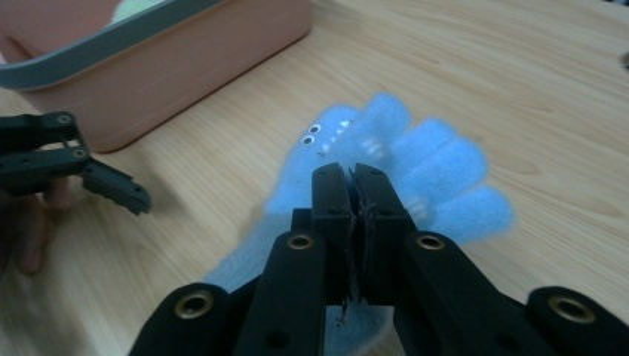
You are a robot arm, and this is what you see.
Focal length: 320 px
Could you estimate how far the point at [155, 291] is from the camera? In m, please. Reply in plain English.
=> The camera sees the point at [155, 291] at a depth of 0.191 m.
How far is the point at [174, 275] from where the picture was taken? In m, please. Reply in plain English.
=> The point at [174, 275] has a depth from the camera of 0.196 m.
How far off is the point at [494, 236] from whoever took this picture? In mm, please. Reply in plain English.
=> The point at [494, 236] is at a depth of 194 mm.
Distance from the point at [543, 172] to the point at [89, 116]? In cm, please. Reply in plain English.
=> The Euclidean distance from the point at [89, 116] to the point at [543, 172] measures 31.7 cm.
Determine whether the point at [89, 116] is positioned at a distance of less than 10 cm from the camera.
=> No
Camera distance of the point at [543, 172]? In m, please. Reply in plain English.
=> From the viewpoint of this photo, the point at [543, 172] is 0.217 m away.
